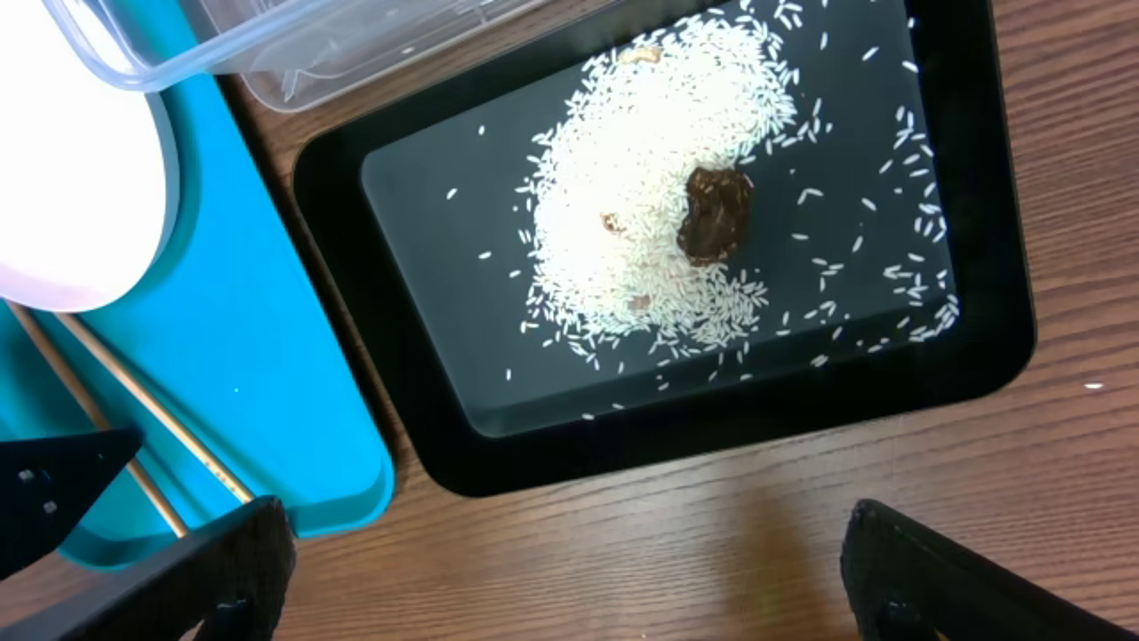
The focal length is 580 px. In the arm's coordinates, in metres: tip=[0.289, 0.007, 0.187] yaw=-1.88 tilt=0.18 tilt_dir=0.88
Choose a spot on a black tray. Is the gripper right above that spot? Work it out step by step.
Black tray: at (500, 442)
Where the gripper would land: (636, 251)
Offset right in the picture ≈ -0.070 m
Offset up in the picture ≈ -0.113 m
Picture right, in the arm's axes = (cos(yaw), sin(yaw)) = (cos(-1.88), sin(-1.88)) = (-0.304, -0.953)
Picture up, in the arm's axes = (-sin(yaw), cos(yaw)) = (0.953, -0.304)
Move = offset right × picture right + offset up × picture up = -0.070 × (-0.304, -0.953) + (-0.113) × (0.953, -0.304) = (-0.086, 0.101) m
Target = tip + move = (0.289, 0.007) + (-0.086, 0.101) = (0.203, 0.108) m
Length of the move = √((-0.086)² + 0.101²) = 0.133 m
Lined up (within 0.02 m)? 0.133 ≥ 0.02, so no
